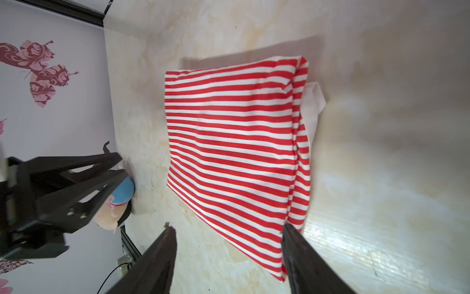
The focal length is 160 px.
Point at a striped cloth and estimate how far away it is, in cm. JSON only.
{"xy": [239, 174], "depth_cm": 18.3}
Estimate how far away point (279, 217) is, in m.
0.157
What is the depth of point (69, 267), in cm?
58.0
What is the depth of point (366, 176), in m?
0.123
